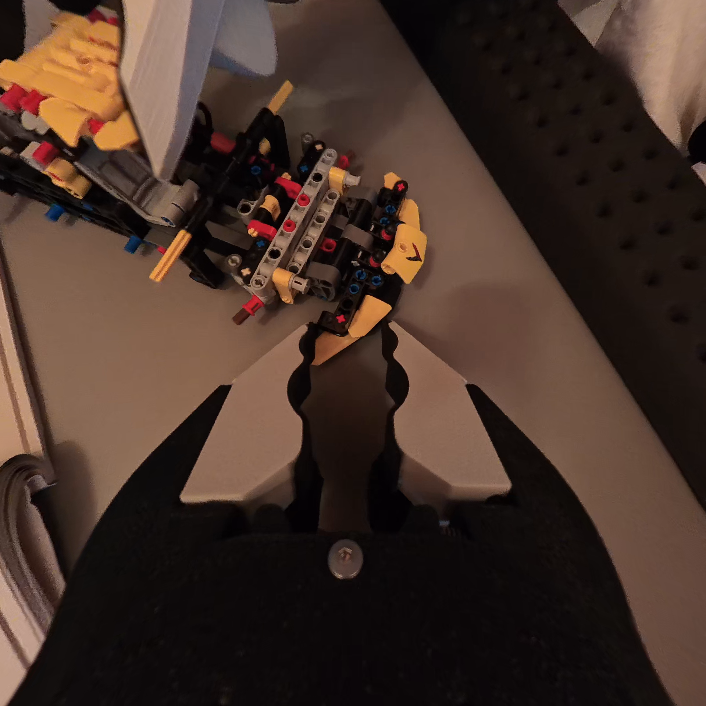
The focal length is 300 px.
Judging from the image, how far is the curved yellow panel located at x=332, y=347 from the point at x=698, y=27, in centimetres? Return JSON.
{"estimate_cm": 28.7}

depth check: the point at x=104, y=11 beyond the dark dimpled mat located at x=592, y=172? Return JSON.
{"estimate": false}

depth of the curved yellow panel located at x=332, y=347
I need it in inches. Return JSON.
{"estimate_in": 5.8}

